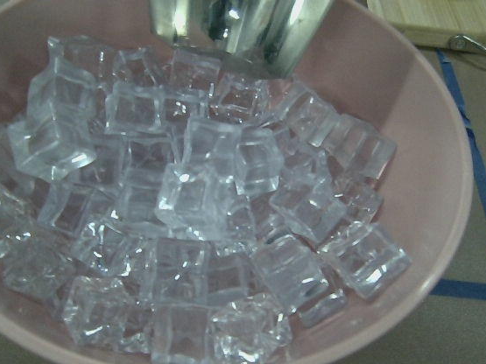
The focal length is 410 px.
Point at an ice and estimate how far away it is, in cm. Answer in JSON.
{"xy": [364, 254], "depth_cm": 17.0}
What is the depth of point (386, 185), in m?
0.197
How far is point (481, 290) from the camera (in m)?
0.231
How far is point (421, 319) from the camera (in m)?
0.218
